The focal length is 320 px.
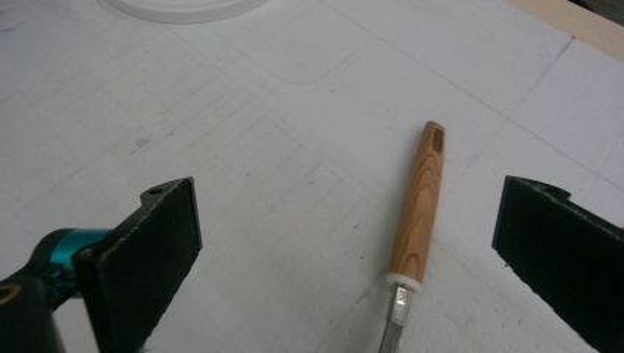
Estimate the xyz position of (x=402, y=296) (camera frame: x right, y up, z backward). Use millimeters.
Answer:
(49, -65, -172)

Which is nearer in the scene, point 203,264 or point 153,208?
point 153,208

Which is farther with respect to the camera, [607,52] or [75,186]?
[607,52]

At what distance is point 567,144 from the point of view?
9.41 inches

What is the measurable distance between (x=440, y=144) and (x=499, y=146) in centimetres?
5.3

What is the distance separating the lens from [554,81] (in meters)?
0.268

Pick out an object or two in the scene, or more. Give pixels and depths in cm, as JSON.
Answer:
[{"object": "whisk", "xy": [417, 221], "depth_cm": 18.7}, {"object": "white mat", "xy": [243, 147], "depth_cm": 23.3}]

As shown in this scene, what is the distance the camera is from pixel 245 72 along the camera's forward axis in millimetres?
266

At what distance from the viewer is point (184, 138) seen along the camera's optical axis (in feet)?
0.772

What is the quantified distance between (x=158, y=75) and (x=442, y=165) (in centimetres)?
23.2

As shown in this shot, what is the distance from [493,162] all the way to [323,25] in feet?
0.616

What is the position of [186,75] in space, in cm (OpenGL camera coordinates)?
(-10.3, 8.3, -26.3)

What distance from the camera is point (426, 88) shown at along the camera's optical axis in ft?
0.857

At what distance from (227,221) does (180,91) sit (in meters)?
0.119

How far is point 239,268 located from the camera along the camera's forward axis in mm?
194

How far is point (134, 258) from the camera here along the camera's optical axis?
0.207 ft

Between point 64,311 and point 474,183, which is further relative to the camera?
point 474,183

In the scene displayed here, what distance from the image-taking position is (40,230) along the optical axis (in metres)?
0.202
